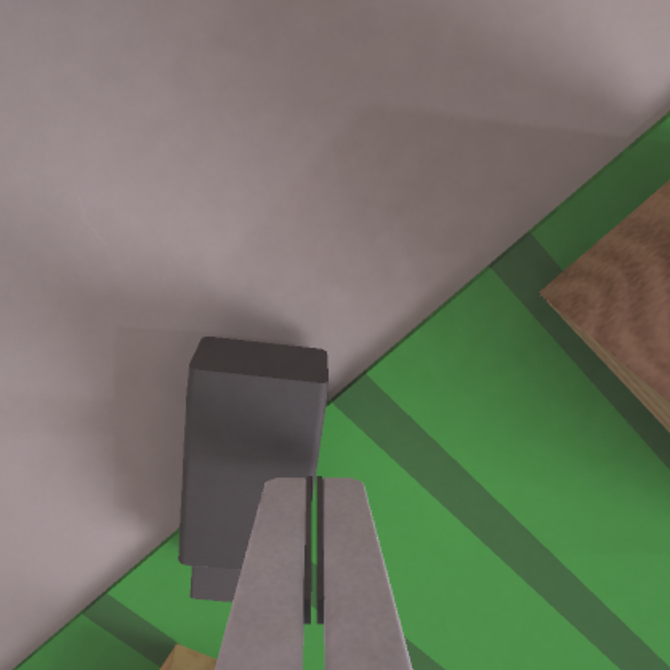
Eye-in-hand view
left/right distance from the fingertips to the plug at (242, 448)
(Unit: cm) Tell me briefly.
Best guess: 1.1 centimeters left.
vertical offset of the plug at (242, 448) from the tool axis in the gripper's frame (cm)? Tell me briefly.
Approximately 0.5 centimeters up.
Need depth of the plug at (242, 448) from the camera. (Unit: cm) Tell me briefly.
Looks like 9.0 centimeters.
